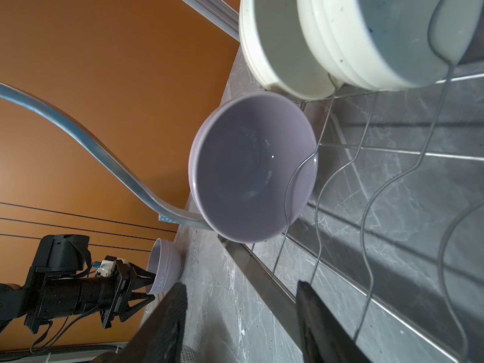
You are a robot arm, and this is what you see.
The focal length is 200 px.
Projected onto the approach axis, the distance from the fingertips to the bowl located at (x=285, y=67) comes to 4.5 in.
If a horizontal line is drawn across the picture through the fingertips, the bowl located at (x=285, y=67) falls above it.
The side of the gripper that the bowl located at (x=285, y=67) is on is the right.
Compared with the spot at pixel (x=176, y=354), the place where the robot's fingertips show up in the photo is higher.
